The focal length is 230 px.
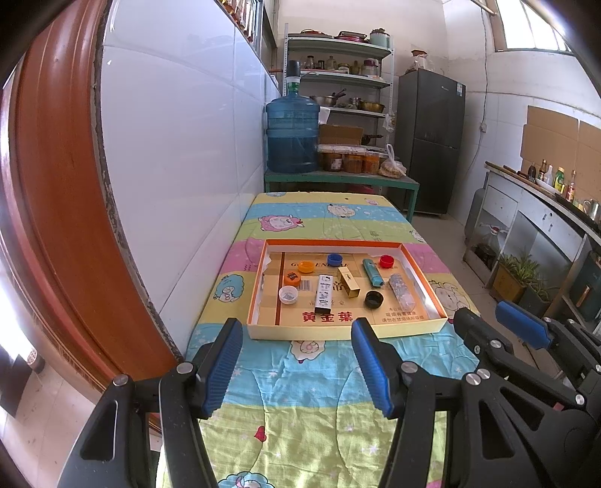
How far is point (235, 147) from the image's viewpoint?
534mm

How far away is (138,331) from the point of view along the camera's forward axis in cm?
19.6

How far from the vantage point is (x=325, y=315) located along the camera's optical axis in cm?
34.8

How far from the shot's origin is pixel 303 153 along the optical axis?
1.050m

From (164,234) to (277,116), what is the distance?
938mm

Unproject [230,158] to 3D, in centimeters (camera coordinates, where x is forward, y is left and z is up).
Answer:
(50.6, 16.3, 25.3)

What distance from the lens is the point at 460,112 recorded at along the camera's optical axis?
141.3 cm

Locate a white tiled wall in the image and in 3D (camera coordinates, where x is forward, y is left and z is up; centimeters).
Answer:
(180, 150), at (26.7, 16.5, 15.7)

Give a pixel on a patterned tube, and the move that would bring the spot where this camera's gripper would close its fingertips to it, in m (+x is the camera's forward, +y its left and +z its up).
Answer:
(402, 293), offset (0.232, -0.178, -0.018)

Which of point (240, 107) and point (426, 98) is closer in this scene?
point (240, 107)

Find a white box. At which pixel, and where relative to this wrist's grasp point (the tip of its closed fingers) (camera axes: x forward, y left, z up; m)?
(324,294), offset (0.236, -0.043, -0.016)

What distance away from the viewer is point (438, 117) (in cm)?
149.6

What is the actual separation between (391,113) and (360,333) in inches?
89.02

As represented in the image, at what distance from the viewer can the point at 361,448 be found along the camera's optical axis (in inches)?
7.15

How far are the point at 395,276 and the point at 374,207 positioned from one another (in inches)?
16.47

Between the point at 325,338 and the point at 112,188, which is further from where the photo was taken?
the point at 325,338

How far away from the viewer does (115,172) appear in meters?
0.148

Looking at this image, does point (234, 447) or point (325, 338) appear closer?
point (234, 447)

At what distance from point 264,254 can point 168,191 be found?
0.752ft

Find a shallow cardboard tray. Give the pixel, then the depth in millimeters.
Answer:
[338,330], 294 millimeters

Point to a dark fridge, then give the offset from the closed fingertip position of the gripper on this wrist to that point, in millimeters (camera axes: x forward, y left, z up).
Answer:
(432, 139), offset (1500, -1237, 1164)

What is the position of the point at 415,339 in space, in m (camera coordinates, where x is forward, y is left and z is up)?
(0.303, -0.178, -0.116)

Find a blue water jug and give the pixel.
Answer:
[292,135]
